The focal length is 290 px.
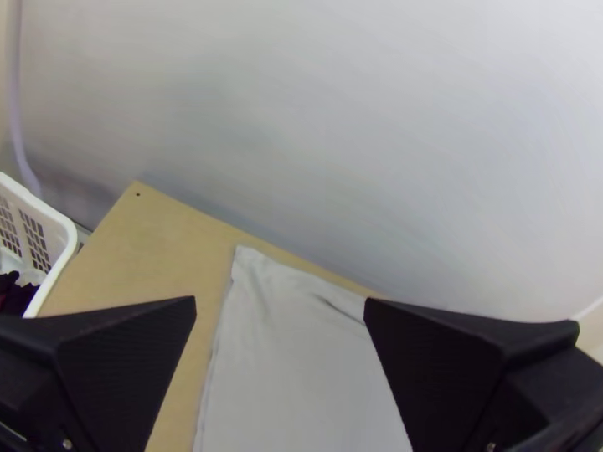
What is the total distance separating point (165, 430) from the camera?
255 mm

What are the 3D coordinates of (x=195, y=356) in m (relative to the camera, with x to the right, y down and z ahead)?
(-0.138, 0.174, 0.336)

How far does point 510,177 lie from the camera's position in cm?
43.5

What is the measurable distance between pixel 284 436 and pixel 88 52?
690 mm

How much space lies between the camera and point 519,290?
0.648 m

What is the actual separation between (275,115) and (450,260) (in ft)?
1.607

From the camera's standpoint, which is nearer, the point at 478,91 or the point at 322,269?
the point at 478,91

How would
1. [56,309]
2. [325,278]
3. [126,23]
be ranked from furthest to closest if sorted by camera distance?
[325,278] > [126,23] > [56,309]

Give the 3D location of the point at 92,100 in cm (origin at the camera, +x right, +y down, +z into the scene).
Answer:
(-39.0, -24.5, 40.3)

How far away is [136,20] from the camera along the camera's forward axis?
0.305m

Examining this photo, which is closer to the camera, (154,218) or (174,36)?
(174,36)

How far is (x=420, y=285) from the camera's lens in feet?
2.185

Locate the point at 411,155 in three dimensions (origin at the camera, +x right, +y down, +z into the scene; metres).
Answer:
(0.184, -0.117, 0.447)

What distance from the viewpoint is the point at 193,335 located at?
0.353 metres

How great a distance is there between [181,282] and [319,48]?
390mm

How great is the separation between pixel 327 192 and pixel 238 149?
0.177 m

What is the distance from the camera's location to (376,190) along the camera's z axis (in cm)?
50.4

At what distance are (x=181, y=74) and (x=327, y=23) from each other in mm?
234

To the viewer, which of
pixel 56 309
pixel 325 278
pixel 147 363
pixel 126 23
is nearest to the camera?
pixel 147 363

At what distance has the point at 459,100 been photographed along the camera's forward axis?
0.363 m

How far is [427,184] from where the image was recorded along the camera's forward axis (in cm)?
48.1

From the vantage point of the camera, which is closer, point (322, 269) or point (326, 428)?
point (326, 428)

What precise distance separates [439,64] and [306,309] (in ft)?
1.438
